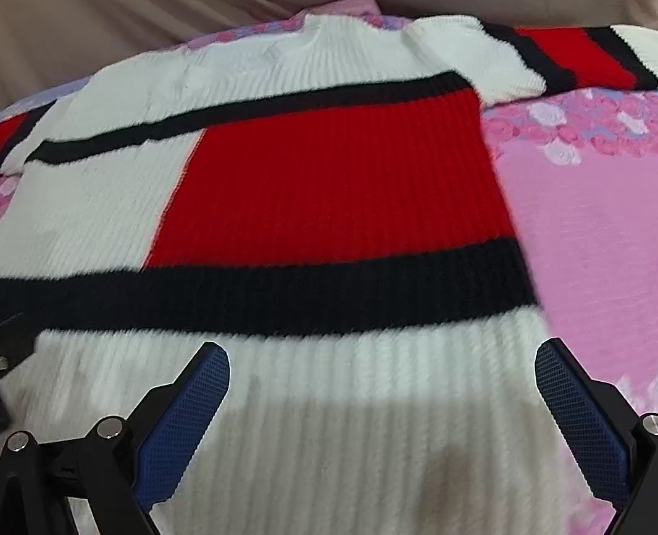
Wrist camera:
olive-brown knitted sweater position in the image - Not found.
farther object (point 437,314 | point 318,121) - Point 318,121.
point 539,198 distance from the white knit sweater @ 134,196 - 27 centimetres.
